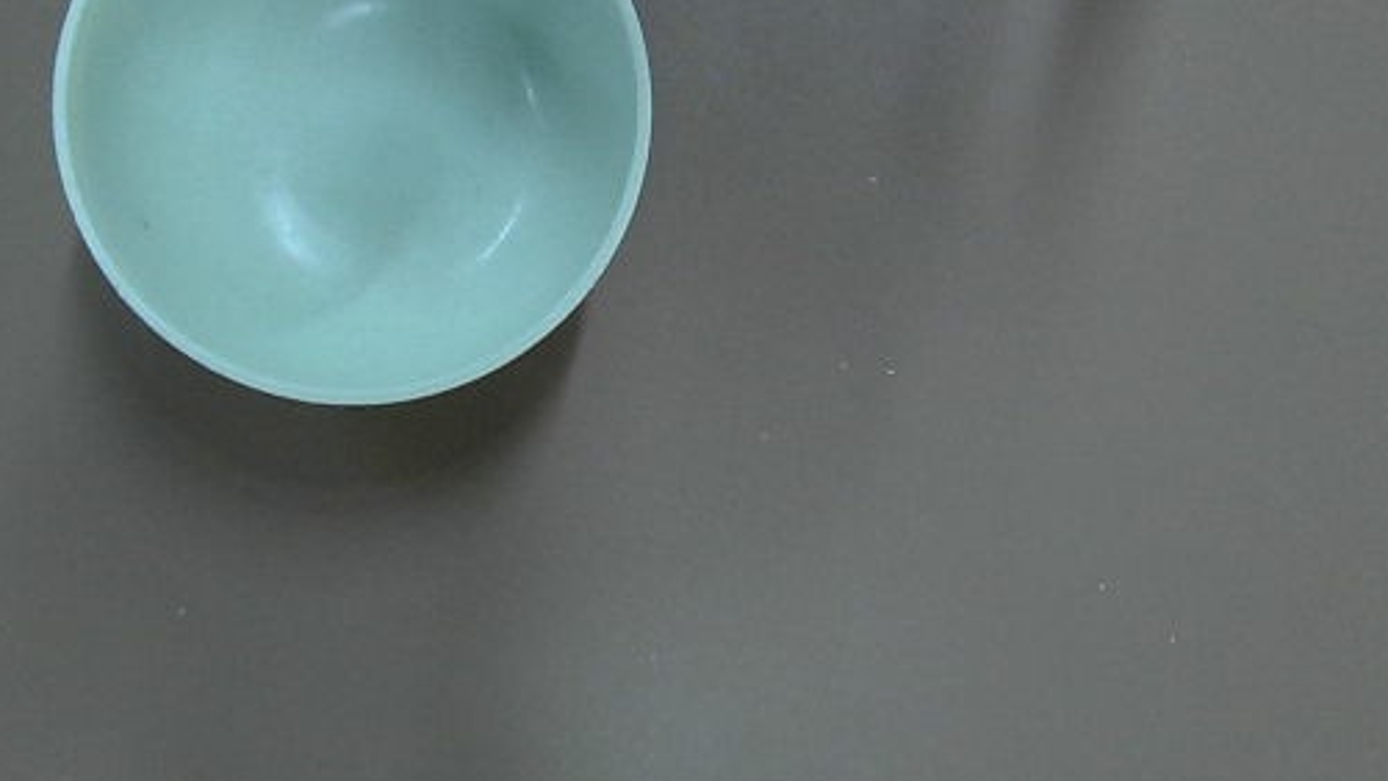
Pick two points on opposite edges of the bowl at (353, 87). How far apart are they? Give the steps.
True span ≈ 13.4 cm
Edges: (54, 106), (649, 106)
Span in pixels = 649 - 54 = 595 px
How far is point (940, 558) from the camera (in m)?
0.349
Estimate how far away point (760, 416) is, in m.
0.348
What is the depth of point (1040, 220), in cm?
35.1
